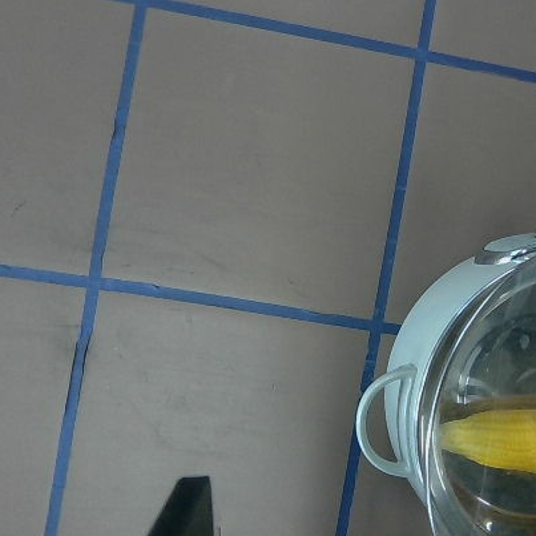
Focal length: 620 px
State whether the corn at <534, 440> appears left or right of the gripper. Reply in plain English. Aligning the TCP with the corn at <534, 440> requires a shift to the right.
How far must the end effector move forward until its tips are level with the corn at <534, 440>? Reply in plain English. Ignoring sideways offset, the corn at <534, 440> is ahead of the fingertips along the gripper's pointing direction by 28.1cm.
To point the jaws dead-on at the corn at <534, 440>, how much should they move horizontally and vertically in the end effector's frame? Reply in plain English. The in-plane displacement from the gripper axis to the corn at <534, 440> amounts to 12.4cm to the right and 10.0cm down.
